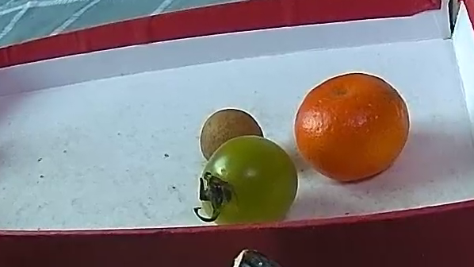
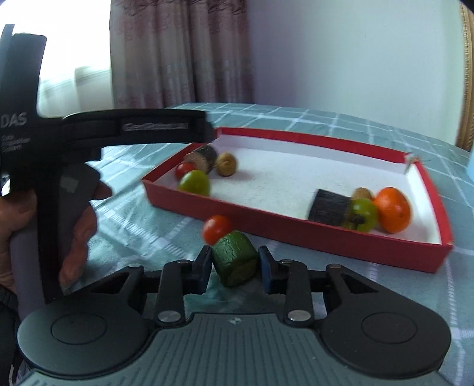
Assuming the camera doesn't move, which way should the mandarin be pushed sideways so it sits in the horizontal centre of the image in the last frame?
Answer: left
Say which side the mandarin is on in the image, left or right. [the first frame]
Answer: right
